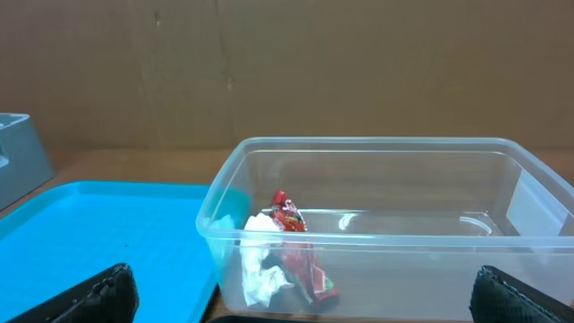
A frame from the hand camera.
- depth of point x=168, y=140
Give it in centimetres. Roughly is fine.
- Maybe 66 cm.
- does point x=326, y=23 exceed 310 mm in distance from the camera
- yep
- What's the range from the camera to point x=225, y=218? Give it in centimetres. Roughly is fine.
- The camera is 33 cm from point x=225, y=218.
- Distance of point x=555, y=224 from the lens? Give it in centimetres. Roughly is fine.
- About 29 cm.
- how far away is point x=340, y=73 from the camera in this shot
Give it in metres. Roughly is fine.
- Looks like 0.56 m.
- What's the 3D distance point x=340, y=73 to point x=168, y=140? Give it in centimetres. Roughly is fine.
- I'd say 34 cm.
